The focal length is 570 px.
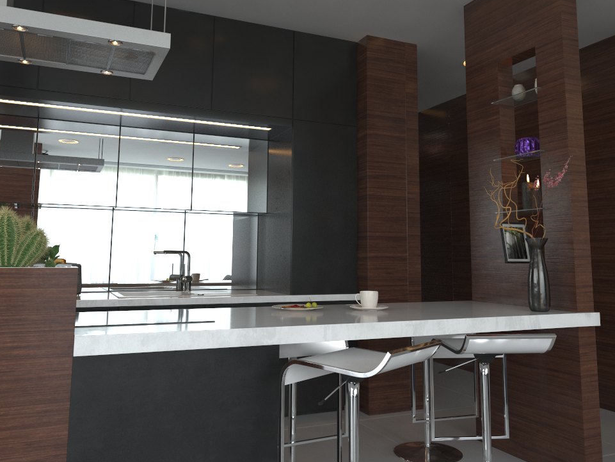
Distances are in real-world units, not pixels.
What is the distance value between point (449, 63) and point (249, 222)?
2036 millimetres

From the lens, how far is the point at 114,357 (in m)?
1.99

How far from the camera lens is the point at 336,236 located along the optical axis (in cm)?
385

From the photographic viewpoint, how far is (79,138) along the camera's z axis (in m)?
3.66

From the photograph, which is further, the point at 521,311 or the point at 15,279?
the point at 521,311

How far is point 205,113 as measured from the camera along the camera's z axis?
3.51m

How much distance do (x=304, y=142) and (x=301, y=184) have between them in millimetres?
286

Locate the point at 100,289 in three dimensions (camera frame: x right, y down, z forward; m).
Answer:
(-1.40, 0.39, 3.87)

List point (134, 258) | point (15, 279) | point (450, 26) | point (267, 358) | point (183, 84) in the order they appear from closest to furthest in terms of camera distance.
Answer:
1. point (15, 279)
2. point (267, 358)
3. point (183, 84)
4. point (450, 26)
5. point (134, 258)

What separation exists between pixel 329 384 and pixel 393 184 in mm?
1395

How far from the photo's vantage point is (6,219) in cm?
172

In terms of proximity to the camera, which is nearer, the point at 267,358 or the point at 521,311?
the point at 267,358

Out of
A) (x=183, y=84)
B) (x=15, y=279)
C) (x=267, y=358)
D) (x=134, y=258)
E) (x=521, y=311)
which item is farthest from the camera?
(x=134, y=258)

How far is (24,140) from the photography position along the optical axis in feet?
11.6

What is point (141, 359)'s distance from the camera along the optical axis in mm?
2021

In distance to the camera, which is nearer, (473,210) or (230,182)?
(473,210)

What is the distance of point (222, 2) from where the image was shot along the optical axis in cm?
338

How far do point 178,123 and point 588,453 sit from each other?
290 centimetres

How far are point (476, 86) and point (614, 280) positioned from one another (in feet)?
5.58

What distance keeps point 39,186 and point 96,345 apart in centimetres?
216

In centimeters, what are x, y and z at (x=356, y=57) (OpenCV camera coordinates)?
(36, -125, 398)

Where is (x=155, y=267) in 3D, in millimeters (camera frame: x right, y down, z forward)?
(-1070, 252, 4020)

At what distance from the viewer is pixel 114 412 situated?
198 centimetres
